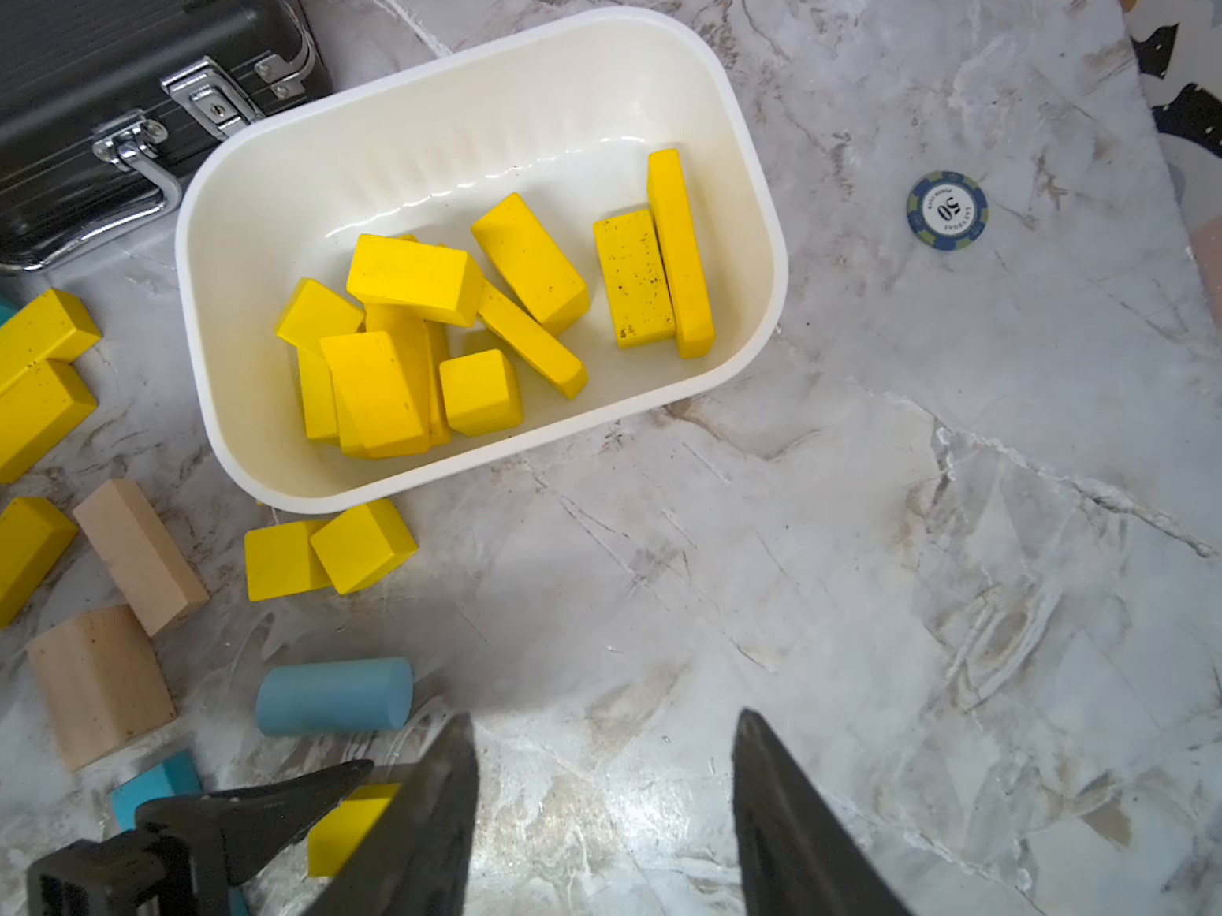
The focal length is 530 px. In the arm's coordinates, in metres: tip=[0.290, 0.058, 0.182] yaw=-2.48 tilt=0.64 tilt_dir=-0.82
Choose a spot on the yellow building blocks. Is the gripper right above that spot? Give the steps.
Yellow building blocks: at (419, 276)
Spot straight below the gripper: (632, 613)
Error right in the image ≈ -0.089 m
Error up in the image ≈ 0.135 m
Image right, in the arm's axes = (cos(yaw), sin(yaw)) = (cos(-2.48), sin(-2.48)) = (-0.789, -0.614)
Image up, in the arm's axes = (-sin(yaw), cos(yaw)) = (0.614, -0.789)
Move = error right * image right + error up * image up = -0.089 * (-0.789, -0.614) + 0.135 * (0.614, -0.789) = (0.153, -0.052) m
Goal = tip + move = (0.290, 0.058) + (0.153, -0.052) = (0.443, 0.006) m
Length of the move = sqrt(0.153^2 + (-0.052)^2) = 0.162 m
Lined up (within 0.02 m)? 0.162 >= 0.02, so no
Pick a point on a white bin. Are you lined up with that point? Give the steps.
White bin: at (485, 117)
Spot straight below the gripper: (632, 613)
Error right in the image ≈ -0.069 m
Error up in the image ≈ 0.221 m
Image right, in the arm's axes = (cos(yaw), sin(yaw)) = (cos(-2.48), sin(-2.48)) = (-0.789, -0.614)
Image up, in the arm's axes = (-sin(yaw), cos(yaw)) = (0.614, -0.789)
Move = error right * image right + error up * image up = -0.069 * (-0.789, -0.614) + 0.221 * (0.614, -0.789) = (0.190, -0.132) m
Goal = tip + move = (0.290, 0.058) + (0.190, -0.132) = (0.480, -0.074) m
Length of the move = sqrt(0.190^2 + (-0.132)^2) = 0.231 m
Lined up (within 0.02 m)? 0.231 >= 0.02, so no
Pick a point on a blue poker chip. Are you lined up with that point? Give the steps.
Blue poker chip: at (948, 210)
Spot straight below the gripper: (632, 613)
Error right in the image ≈ 0.165 m
Error up in the image ≈ 0.191 m
Image right, in the arm's axes = (cos(yaw), sin(yaw)) = (cos(-2.48), sin(-2.48)) = (-0.789, -0.614)
Image up, in the arm's axes = (-sin(yaw), cos(yaw)) = (0.614, -0.789)
Move = error right * image right + error up * image up = 0.165 * (-0.789, -0.614) + 0.191 * (0.614, -0.789) = (-0.013, -0.252) m
Goal = tip + move = (0.290, 0.058) + (-0.013, -0.252) = (0.277, -0.194) m
Length of the move = sqrt((-0.013)^2 + (-0.252)^2) = 0.252 m
Lined up (within 0.02 m)? 0.252 >= 0.02, so no
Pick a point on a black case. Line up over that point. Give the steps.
Black case: at (24, 77)
Spot straight below the gripper: (632, 613)
Error right in the image ≈ -0.275 m
Error up in the image ≈ 0.226 m
Image right, in the arm's axes = (cos(yaw), sin(yaw)) = (cos(-2.48), sin(-2.48)) = (-0.789, -0.614)
Image up, in the arm's axes = (-sin(yaw), cos(yaw)) = (0.614, -0.789)
Move = error right * image right + error up * image up = -0.275 * (-0.789, -0.614) + 0.226 * (0.614, -0.789) = (0.356, -0.009) m
Goal = tip + move = (0.290, 0.058) + (0.356, -0.009) = (0.646, 0.049) m
Length of the move = sqrt(0.356^2 + (-0.009)^2) = 0.356 m
Lined up before the move (within 0.02 m)? 0.356 >= 0.02, so no
